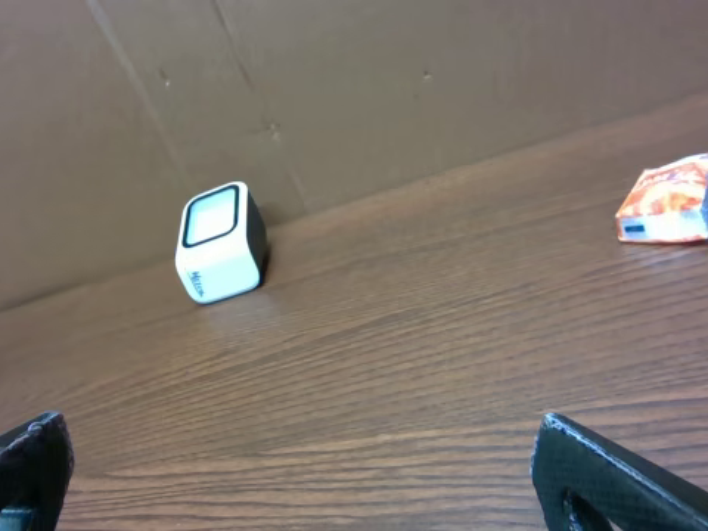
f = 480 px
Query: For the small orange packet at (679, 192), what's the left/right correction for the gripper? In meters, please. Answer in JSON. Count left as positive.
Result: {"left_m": -0.26}
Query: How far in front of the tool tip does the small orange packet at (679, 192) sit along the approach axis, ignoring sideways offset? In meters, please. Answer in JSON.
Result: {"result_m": 0.25}
